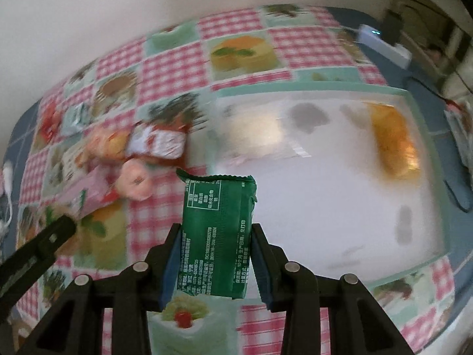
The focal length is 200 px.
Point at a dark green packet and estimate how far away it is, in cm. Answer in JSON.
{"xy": [218, 207], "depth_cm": 10.9}
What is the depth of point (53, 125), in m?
0.337
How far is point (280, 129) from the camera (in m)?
0.188
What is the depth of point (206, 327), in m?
0.162
